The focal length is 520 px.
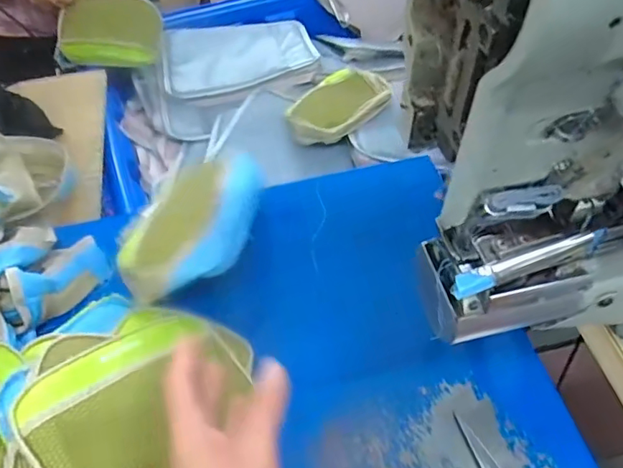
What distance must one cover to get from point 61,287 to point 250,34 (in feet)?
2.478

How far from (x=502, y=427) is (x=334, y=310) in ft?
0.674

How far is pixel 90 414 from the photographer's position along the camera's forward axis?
39.5 centimetres

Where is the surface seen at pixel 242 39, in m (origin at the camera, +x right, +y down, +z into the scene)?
(-0.148, -0.415, 1.119)

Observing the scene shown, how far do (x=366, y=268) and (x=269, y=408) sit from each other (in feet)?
1.048

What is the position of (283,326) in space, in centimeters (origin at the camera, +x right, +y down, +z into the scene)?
(-3.1, 10.1, 57.2)

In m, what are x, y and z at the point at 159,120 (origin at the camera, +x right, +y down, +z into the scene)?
(-0.291, -0.218, 1.004)

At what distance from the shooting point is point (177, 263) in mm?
526

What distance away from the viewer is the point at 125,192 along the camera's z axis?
2.702 feet

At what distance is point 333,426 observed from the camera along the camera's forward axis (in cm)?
50.3

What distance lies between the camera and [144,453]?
15.64 inches

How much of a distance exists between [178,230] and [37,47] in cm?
84.8

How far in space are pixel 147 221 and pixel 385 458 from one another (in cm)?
33.9

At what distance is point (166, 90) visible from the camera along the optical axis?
1004 mm

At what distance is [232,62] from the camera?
3.471 feet

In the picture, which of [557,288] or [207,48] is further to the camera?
[207,48]

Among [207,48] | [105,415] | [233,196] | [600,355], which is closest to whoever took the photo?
[105,415]

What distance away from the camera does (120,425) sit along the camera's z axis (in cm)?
40.0

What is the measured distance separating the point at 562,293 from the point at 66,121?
0.807 meters

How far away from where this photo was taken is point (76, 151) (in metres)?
0.798

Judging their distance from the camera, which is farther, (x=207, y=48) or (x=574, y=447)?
(x=207, y=48)

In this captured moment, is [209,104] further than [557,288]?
Yes

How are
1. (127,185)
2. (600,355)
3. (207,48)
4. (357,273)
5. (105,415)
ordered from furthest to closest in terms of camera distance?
(207,48) → (127,185) → (357,273) → (600,355) → (105,415)
